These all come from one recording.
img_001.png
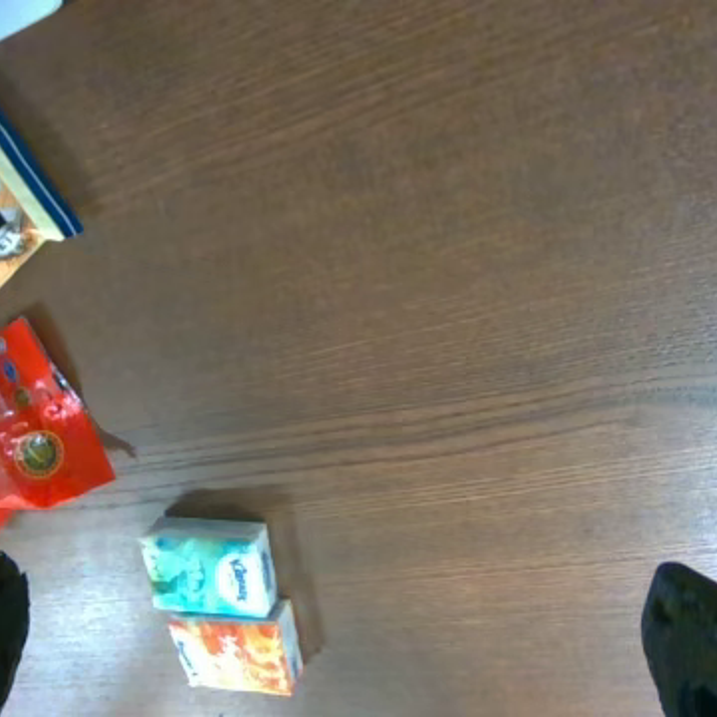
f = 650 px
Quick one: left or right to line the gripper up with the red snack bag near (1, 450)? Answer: Left.
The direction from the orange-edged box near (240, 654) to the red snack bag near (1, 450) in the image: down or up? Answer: Up.
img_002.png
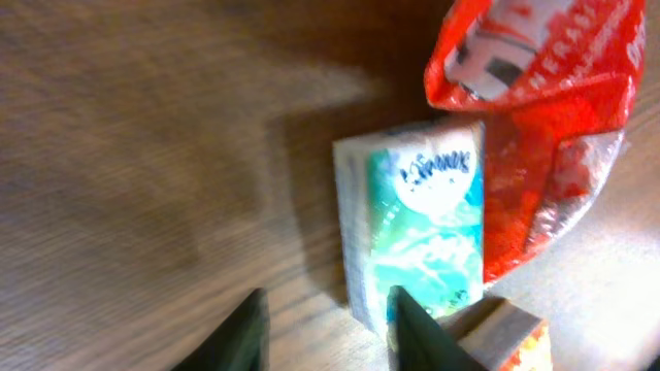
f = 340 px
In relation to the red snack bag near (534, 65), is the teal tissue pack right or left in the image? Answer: Left.
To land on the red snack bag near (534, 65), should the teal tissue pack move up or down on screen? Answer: Up.
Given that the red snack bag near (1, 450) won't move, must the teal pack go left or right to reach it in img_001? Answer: Left.
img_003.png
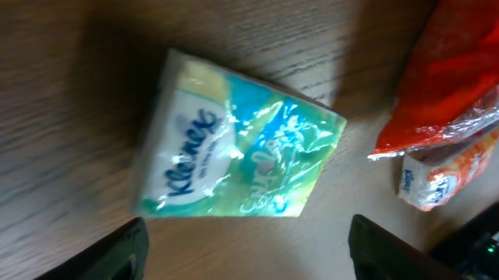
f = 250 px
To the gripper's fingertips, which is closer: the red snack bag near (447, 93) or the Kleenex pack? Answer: The Kleenex pack.
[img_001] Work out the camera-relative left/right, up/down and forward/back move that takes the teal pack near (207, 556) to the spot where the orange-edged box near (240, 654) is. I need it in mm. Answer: Right 16 millimetres, down 63 millimetres, forward 15 millimetres.
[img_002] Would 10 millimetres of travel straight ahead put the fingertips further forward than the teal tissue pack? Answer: No.
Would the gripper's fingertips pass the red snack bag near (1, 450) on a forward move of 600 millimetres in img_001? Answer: Yes.
